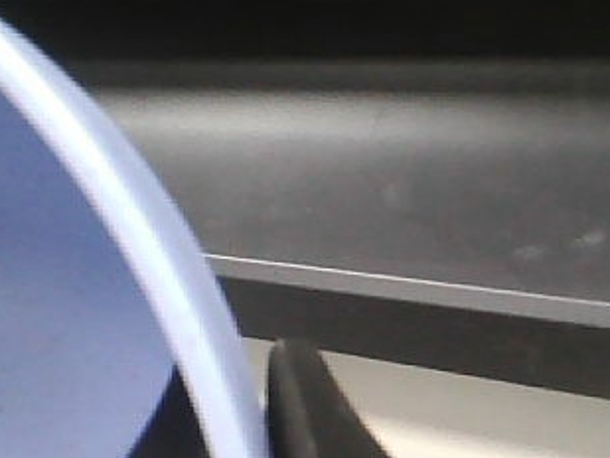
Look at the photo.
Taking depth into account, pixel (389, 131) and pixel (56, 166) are 22.8 cm apart.
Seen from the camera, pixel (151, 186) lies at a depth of 10.6 cm.
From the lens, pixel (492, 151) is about 33.5 cm away.
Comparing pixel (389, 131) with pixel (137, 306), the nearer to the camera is pixel (137, 306).
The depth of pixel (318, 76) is 37.3 cm.
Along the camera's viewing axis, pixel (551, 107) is 33.0 cm out.
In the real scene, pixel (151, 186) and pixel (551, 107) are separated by 24.8 cm, point to point.
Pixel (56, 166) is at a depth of 13.9 cm.
